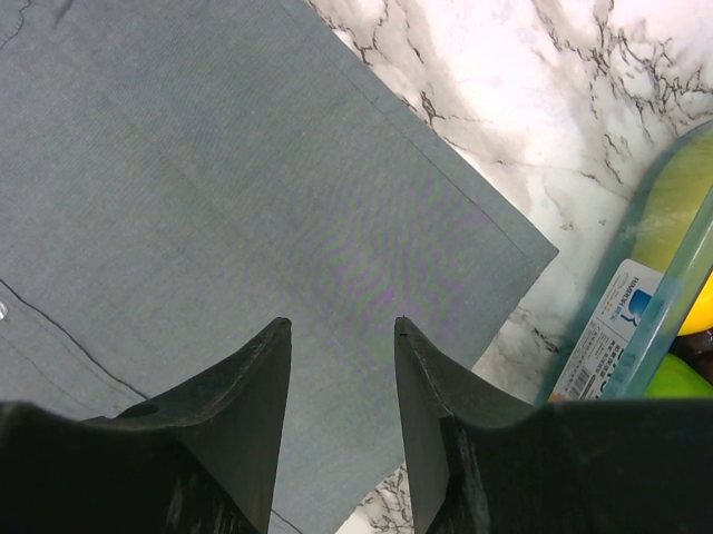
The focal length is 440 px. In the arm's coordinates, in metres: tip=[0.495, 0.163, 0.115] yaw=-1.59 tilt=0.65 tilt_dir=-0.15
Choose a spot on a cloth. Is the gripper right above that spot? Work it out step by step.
Cloth: at (214, 177)
Where the gripper would land: (331, 266)
Offset right in the picture ≈ -0.058 m
Offset up in the picture ≈ 0.049 m
Picture right, in the arm's axes = (cos(yaw), sin(yaw)) = (cos(-1.59), sin(-1.59)) = (-0.019, -1.000)
Picture up, in the arm's axes = (-sin(yaw), cos(yaw)) = (1.000, -0.019)
Move = offset right × picture right + offset up × picture up = -0.058 × (-0.019, -1.000) + 0.049 × (1.000, -0.019) = (0.050, 0.057) m
New position = tip + move = (0.495, 0.163) + (0.050, 0.057) = (0.545, 0.220) m
Length of the move = √(0.050² + 0.057²) = 0.076 m
Lined up (within 0.02 m)? 0.076 ≥ 0.02, so no
